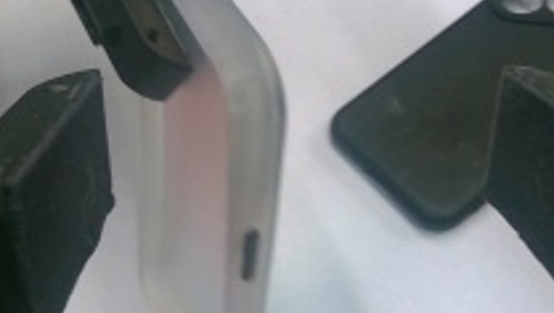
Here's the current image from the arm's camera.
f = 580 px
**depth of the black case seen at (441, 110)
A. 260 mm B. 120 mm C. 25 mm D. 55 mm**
A

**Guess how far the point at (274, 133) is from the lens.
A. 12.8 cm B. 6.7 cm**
A

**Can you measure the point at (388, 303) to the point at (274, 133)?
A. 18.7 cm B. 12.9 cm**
B

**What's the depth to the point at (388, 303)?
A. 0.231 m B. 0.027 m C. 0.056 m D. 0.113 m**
A

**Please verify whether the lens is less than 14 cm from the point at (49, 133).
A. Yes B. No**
A

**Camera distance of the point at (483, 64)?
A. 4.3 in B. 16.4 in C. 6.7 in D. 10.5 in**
D

